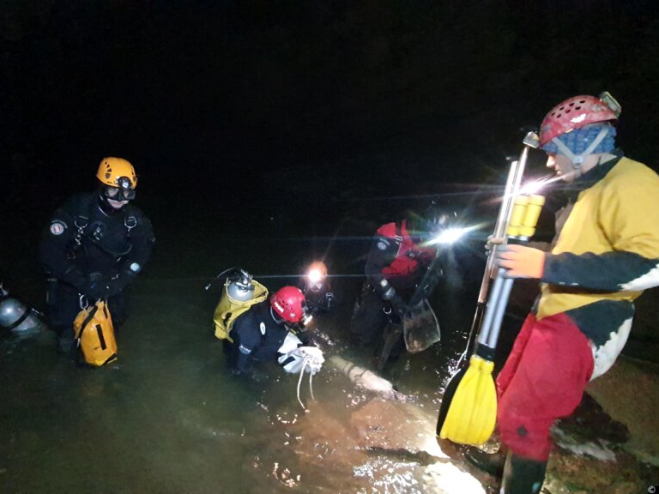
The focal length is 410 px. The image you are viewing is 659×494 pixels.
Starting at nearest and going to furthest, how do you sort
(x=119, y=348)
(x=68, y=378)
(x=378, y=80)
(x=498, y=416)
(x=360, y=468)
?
(x=498, y=416) → (x=360, y=468) → (x=68, y=378) → (x=119, y=348) → (x=378, y=80)

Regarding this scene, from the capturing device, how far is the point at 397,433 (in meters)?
3.91

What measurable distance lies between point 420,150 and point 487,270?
11884mm

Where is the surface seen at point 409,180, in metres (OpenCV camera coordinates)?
(2.55, -2.15, 13.42)

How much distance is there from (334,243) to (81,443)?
885 centimetres

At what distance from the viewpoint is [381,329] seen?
226 inches

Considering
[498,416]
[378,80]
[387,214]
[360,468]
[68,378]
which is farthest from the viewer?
[378,80]

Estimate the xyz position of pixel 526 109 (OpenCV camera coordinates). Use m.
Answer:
(5.60, -3.95, 12.18)

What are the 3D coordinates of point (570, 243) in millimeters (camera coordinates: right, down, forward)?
(1343, -21, 2410)

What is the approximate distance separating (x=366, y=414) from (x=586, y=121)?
3.15 metres

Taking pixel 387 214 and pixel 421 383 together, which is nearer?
pixel 421 383

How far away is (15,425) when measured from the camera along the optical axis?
3275 millimetres

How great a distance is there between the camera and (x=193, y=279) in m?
7.37

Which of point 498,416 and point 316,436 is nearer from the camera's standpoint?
point 498,416

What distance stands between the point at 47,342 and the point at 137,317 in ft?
3.94

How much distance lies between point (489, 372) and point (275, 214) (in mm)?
11130

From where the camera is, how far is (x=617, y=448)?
12.1ft

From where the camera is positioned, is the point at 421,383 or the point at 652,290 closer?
the point at 421,383

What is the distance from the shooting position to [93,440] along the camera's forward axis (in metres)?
3.29

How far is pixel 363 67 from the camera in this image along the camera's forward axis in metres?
16.1

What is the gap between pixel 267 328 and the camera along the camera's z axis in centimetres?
452

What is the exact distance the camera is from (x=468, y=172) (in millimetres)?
12638

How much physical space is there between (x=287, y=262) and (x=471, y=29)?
9.89m
